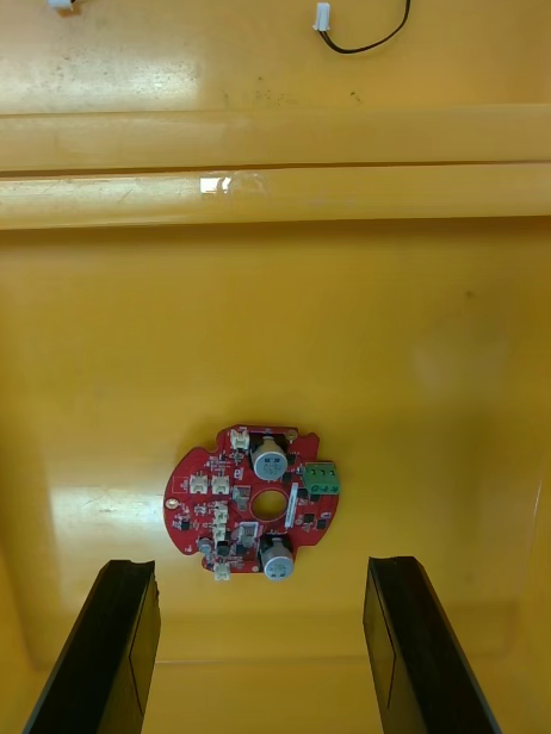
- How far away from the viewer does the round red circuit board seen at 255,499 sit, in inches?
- It's about 9.6 inches away.
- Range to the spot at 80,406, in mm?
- That's 233 millimeters.
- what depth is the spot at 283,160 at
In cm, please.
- About 13.5 centimeters.
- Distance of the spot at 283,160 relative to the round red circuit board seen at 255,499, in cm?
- Just about 17.0 centimeters.
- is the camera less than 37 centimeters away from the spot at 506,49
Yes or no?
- Yes.
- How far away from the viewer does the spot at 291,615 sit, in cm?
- 28.5 centimeters, roughly.
